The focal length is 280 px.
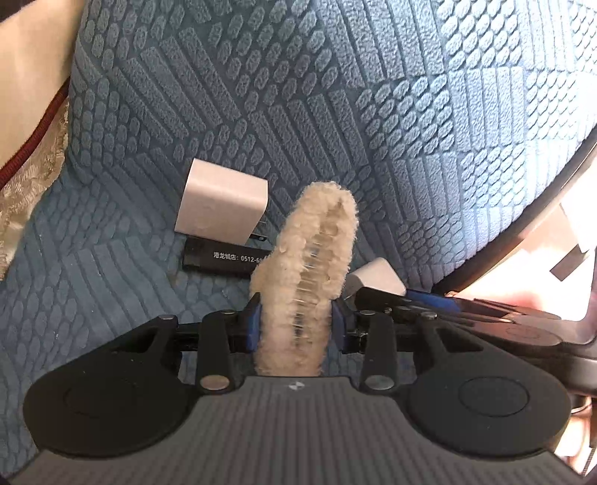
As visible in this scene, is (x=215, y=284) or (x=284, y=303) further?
(x=215, y=284)

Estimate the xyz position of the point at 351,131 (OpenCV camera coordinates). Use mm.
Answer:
(31, -63, 160)

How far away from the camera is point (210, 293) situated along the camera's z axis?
0.556 ft

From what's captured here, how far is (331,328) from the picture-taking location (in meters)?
0.130

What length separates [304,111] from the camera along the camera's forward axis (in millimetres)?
149

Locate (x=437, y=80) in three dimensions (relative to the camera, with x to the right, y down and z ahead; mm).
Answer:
(79, -90, 130)

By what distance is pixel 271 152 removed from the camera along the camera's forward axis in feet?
0.555

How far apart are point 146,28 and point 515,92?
221 mm

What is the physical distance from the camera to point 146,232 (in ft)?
0.536

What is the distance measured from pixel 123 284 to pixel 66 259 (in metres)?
0.041

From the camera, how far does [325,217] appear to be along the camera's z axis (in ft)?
0.448

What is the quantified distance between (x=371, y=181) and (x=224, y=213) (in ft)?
0.333

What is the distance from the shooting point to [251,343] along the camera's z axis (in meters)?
0.098

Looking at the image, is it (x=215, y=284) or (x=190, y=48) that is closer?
(x=190, y=48)

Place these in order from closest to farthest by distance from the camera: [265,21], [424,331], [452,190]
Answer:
1. [424,331]
2. [265,21]
3. [452,190]

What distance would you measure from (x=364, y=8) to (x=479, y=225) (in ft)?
0.629

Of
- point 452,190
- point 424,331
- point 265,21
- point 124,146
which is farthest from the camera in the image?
point 452,190

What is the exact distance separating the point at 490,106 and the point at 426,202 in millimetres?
90

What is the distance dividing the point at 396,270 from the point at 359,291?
0.241 feet

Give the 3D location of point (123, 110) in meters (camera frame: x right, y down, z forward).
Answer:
(-0.101, -0.072, 0.126)

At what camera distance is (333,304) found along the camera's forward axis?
0.129 m

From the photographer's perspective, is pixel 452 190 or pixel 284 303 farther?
pixel 452 190

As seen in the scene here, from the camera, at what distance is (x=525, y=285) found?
181 millimetres
